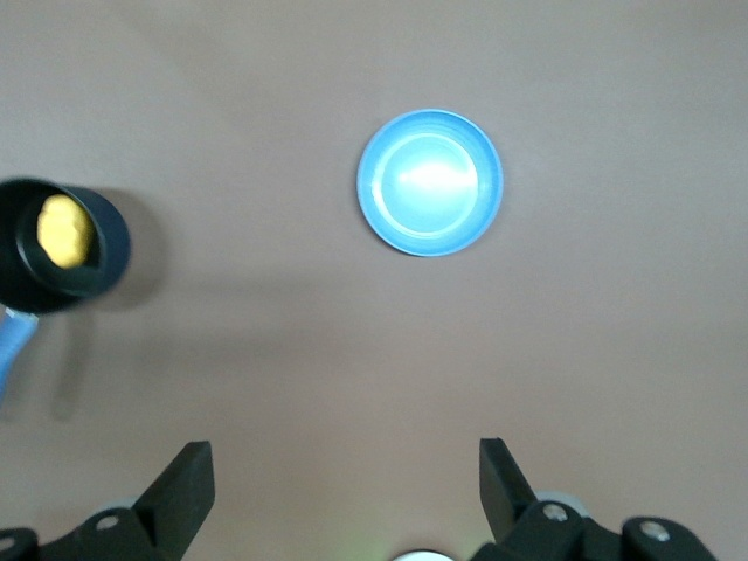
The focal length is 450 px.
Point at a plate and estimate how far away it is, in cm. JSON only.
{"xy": [429, 168], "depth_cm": 62.9}
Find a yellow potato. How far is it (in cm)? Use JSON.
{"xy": [63, 227], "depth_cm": 57.6}
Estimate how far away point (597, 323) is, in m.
0.680
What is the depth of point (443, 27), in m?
0.607
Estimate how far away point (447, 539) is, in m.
0.727
